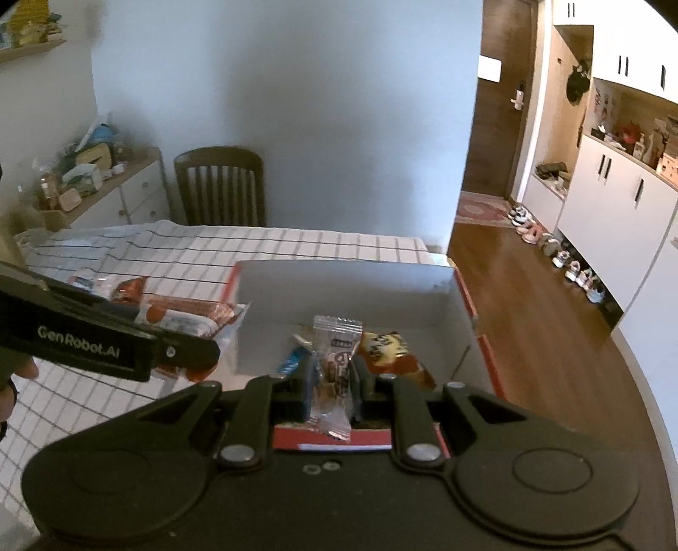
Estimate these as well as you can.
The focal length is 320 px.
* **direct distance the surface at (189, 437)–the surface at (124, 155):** 142.1 cm
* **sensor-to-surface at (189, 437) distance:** 6.0 cm
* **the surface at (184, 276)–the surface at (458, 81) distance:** 109.0 cm
